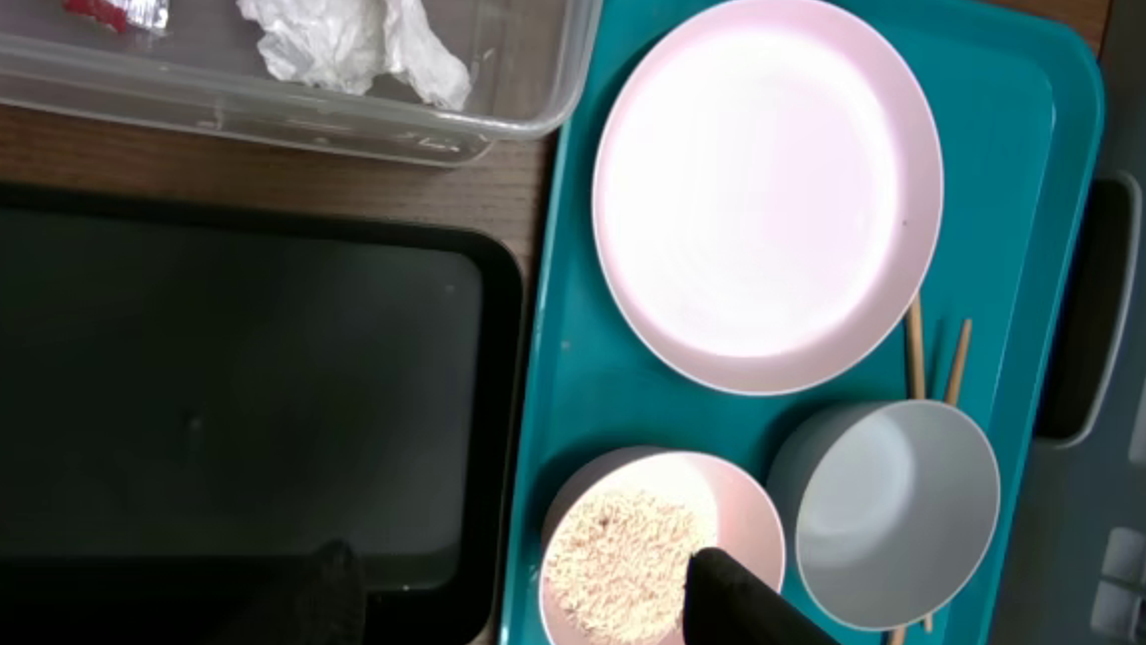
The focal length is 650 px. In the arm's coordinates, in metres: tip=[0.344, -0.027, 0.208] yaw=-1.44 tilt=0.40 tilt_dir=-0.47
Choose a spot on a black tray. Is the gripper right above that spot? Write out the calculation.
Black tray: at (186, 374)
Where the gripper would land: (419, 358)
Gap right in the picture ≈ -0.101 m
Gap up in the picture ≈ -0.005 m
Picture right, in the arm's axes = (cos(yaw), sin(yaw)) = (cos(-1.44), sin(-1.44)) = (0.130, -0.991)
Picture up, in the arm's axes = (-sin(yaw), cos(yaw)) = (0.991, 0.130)
Move = gap right × picture right + gap up × picture up = -0.101 × (0.130, -0.991) + (-0.005) × (0.991, 0.130) = (-0.018, 0.099) m
Target = tip + move = (0.344, -0.027) + (-0.018, 0.099) = (0.326, 0.072) m
Length of the move = √((-0.018)² + 0.099²) = 0.101 m
Lined up (within 0.02 m)? 0.101 ≥ 0.02, so no
